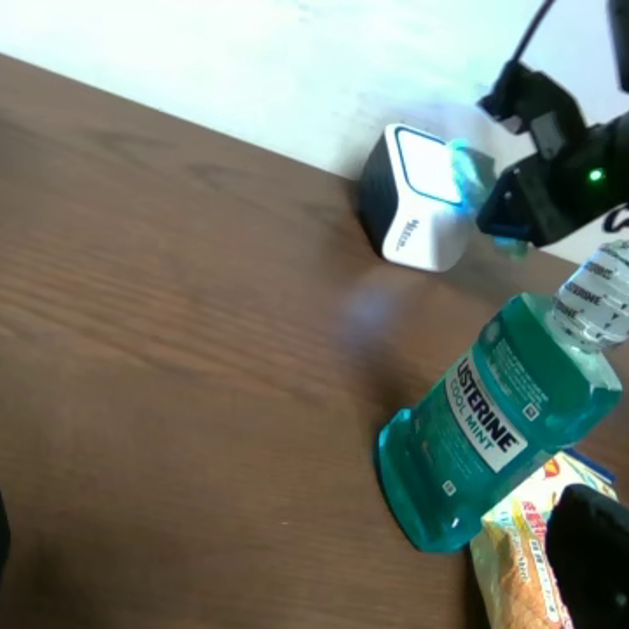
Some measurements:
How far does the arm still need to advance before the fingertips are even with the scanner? 0.415 metres
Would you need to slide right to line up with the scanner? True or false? true
